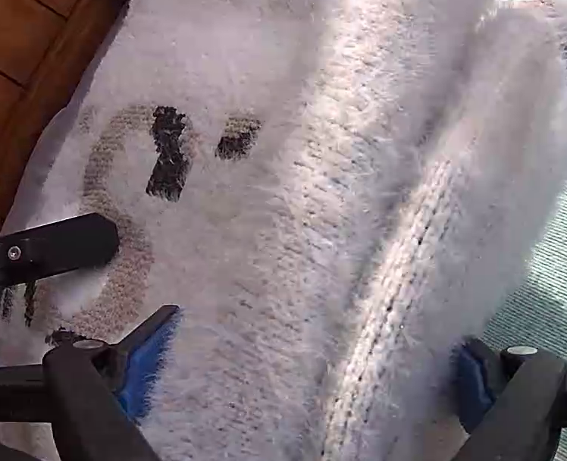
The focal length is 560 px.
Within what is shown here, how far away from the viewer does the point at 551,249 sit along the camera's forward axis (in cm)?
20.7

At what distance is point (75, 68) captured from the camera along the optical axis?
723mm

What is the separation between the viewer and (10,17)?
0.664 metres

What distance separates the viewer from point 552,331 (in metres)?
0.192
